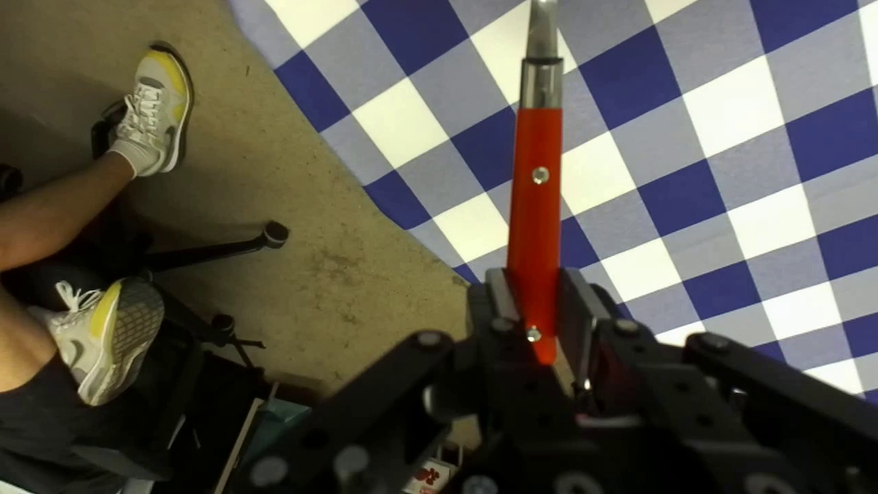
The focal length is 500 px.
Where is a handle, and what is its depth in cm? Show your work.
Pixel: (537, 191)
Edges: (531, 327), (536, 108)
Size in the image = √((536 − 531)² + (327 − 108)²) = 219 px
Real size ≈ 6.8 cm
Depth = focal length × real size ÷ size in the image = 500 × 6.8 ÷ 219 = 15.5 cm
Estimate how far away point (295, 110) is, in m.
1.098
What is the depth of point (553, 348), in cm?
16.1
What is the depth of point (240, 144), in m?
1.163
